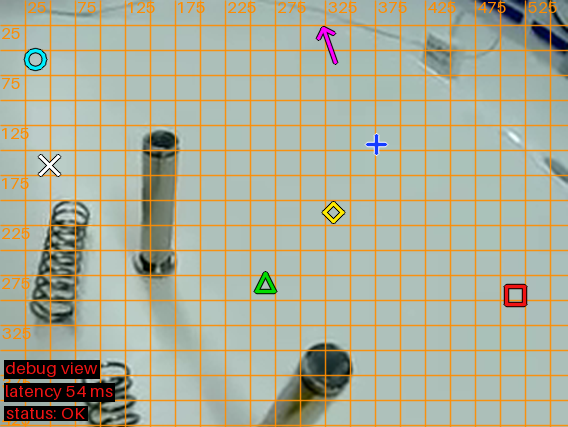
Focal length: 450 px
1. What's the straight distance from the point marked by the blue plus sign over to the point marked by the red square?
Around 12.7 cm
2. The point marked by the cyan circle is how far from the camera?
Around 29.5 cm
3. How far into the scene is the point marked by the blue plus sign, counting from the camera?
Around 28.9 cm
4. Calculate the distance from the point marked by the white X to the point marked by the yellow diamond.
Around 14.3 cm
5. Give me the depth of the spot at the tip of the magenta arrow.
Around 47.1 cm
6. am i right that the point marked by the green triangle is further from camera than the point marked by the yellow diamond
No
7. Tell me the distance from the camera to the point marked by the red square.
Around 21.7 cm
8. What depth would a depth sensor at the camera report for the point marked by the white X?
Around 20.2 cm
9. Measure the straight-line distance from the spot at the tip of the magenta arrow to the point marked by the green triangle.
Around 37.7 cm
